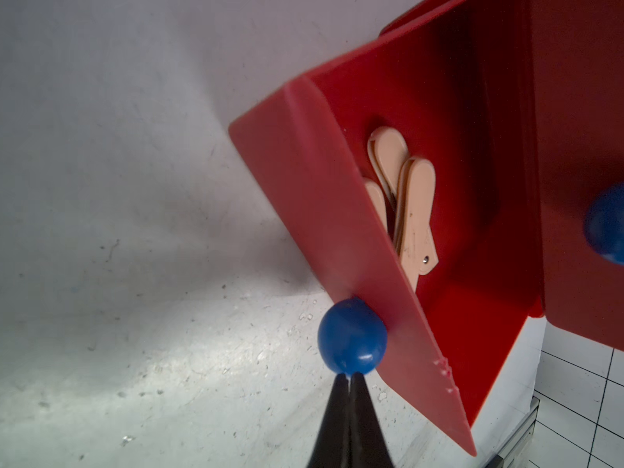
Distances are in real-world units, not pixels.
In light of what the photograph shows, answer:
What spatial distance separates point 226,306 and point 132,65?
0.297 ft

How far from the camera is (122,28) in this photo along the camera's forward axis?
91mm

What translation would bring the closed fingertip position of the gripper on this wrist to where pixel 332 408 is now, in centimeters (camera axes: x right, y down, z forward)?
(-0.4, -0.4, -2.0)

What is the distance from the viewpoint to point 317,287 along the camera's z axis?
0.149 meters

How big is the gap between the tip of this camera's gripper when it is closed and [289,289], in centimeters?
5.5

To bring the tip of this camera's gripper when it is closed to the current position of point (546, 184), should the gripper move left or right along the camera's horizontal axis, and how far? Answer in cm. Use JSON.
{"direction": "right", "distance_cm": 9.9}

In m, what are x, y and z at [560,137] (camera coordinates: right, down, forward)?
(0.102, -0.037, 0.098)

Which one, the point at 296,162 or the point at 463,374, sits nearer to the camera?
the point at 296,162

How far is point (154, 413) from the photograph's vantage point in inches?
4.43

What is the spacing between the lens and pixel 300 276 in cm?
14.2

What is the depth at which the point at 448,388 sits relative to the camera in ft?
0.347

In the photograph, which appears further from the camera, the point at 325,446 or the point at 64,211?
the point at 64,211

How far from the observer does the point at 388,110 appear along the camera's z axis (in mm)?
151

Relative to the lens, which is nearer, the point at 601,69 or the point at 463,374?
the point at 601,69

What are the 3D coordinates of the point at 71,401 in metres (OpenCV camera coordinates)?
(-0.081, 0.053, 0.098)

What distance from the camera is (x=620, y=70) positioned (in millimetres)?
76

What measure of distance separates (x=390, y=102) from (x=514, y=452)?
623 millimetres

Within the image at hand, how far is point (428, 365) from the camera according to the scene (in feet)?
0.349

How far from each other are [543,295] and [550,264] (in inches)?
1.11

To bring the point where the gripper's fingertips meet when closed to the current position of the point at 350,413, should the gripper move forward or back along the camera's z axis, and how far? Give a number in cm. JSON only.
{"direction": "back", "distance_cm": 2.2}

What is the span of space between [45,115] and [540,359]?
0.720 meters

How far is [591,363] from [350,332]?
60.3 centimetres

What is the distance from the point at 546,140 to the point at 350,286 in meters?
0.103

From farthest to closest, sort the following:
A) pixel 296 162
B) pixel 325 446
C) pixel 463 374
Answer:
pixel 463 374
pixel 296 162
pixel 325 446

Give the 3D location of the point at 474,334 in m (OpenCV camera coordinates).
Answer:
(0.117, 0.068, 0.177)

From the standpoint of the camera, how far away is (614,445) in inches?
15.50

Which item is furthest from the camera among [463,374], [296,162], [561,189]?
[463,374]
